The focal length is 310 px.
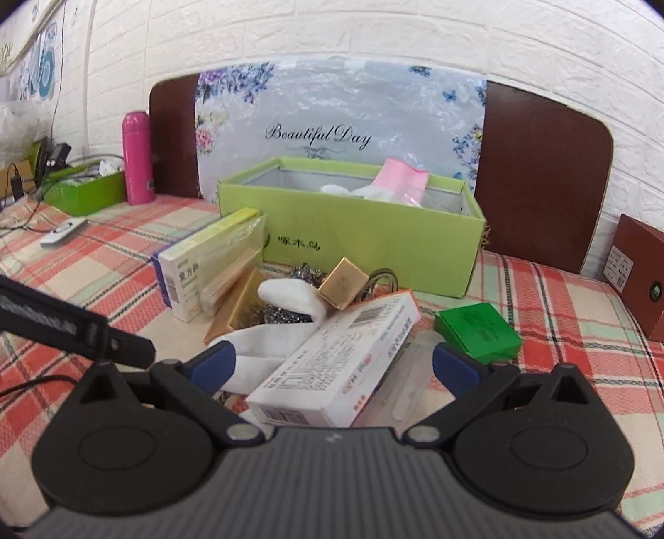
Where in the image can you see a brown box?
(639, 265)

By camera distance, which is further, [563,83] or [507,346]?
[563,83]

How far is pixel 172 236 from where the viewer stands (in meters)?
0.397

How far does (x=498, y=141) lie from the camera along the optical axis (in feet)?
1.160

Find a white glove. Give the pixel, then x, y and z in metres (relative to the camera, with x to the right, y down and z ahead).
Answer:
(286, 332), at (-0.032, 0.044, 0.208)

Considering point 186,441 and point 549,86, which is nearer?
point 186,441

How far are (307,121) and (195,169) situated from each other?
26.0 centimetres

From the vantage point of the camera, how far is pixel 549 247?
381mm

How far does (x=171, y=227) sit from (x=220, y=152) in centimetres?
17.4

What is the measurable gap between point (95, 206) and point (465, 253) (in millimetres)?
660

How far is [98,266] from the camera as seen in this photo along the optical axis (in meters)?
0.316

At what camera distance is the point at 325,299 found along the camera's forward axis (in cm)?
22.4

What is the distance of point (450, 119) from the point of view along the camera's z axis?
365mm

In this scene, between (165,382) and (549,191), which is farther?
(549,191)

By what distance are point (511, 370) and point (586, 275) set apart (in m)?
0.466

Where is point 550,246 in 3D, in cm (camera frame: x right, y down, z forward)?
(32.8, -3.2, 38.1)

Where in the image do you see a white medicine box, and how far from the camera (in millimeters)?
(336, 369), 151 millimeters

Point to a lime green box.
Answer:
(374, 241)

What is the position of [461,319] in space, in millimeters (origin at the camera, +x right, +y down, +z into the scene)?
(112, 45, 250)

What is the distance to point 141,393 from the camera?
0.074m

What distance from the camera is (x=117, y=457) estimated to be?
0.039 meters
